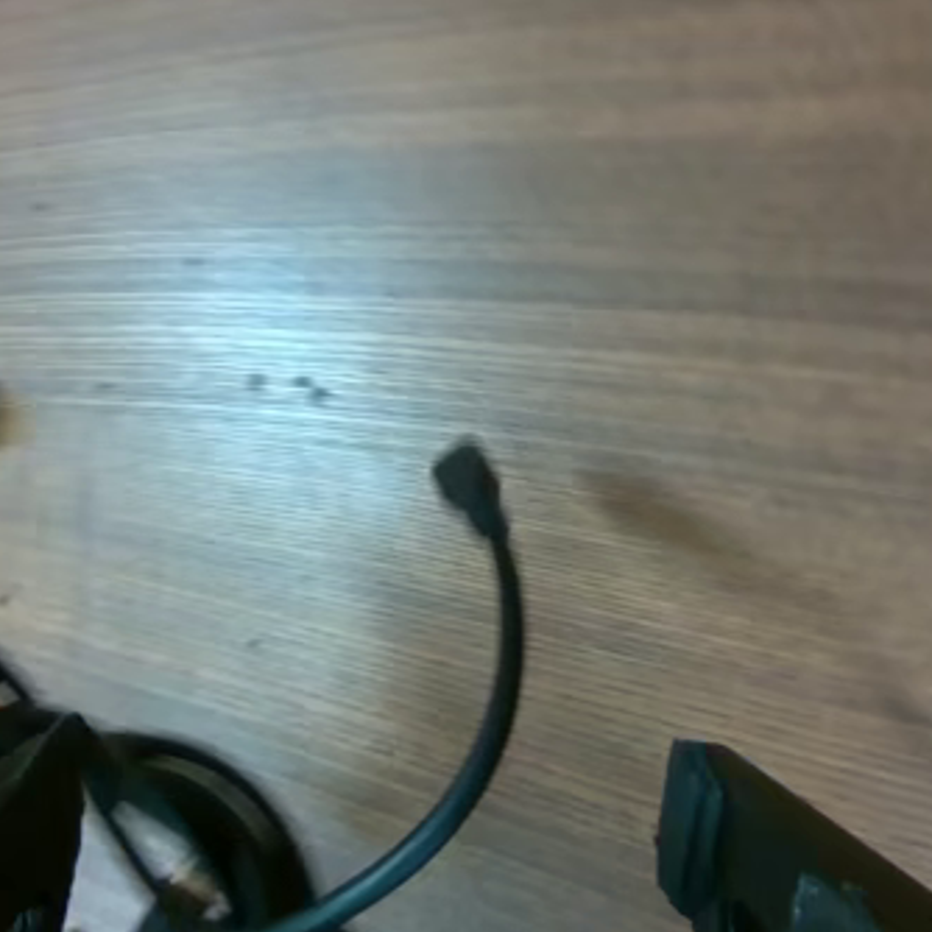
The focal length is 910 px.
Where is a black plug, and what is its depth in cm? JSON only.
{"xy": [464, 472], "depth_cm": 28.6}
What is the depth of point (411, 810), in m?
0.287
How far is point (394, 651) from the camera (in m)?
0.294
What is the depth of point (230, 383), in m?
0.334
